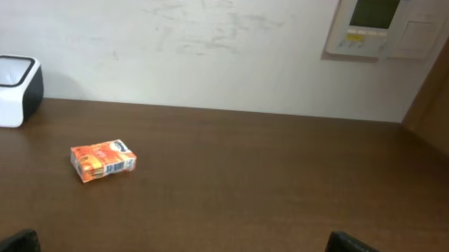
Actual length of the box @ column 100, row 160, please. Reply in plain English.
Tip to tip, the box @ column 100, row 160 measures about 3.0 in.

